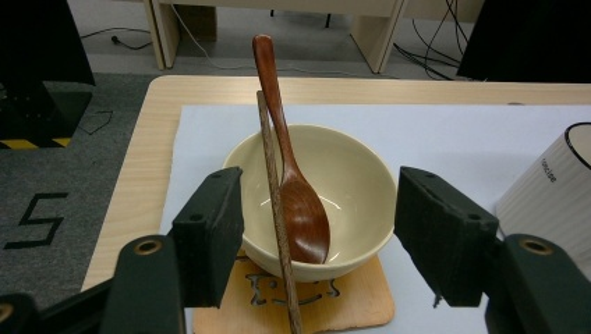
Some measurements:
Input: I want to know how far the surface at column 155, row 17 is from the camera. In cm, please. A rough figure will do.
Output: Approx. 141cm.
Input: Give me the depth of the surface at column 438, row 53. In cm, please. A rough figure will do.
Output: Approx. 207cm.
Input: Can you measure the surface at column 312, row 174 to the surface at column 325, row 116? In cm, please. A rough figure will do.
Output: Approx. 13cm.
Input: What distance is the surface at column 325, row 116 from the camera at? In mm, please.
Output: Approx. 366mm.
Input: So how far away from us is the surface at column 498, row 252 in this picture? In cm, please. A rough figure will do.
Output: Approx. 7cm.
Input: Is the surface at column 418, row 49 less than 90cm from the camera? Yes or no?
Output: No.
